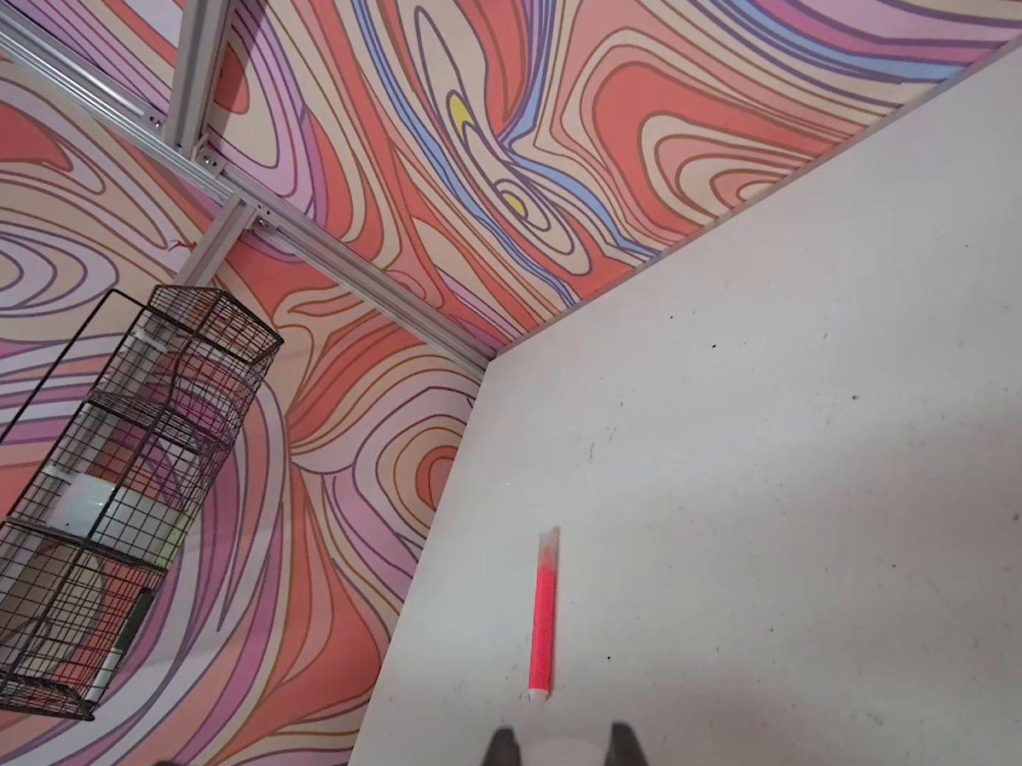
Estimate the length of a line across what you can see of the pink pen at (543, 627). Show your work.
Actual size ≈ 13.7 cm
Edges: (539, 698), (549, 529)
Apparent size = √((549 − 539)² + (698 − 529)²) = 169 px
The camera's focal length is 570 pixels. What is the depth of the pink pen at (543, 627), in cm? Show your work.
Distance from the camera = focal length × actual size / apparent size = 570 × 13.7 / 169 = 46.2 cm
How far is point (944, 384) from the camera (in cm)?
30.1
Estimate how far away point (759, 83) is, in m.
0.469
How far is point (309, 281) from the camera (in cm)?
78.0
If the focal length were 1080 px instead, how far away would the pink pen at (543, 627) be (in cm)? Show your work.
Distance from the camera = focal length × actual size / apparent size = 1080 × 13.7 / 169 = 87.6 cm
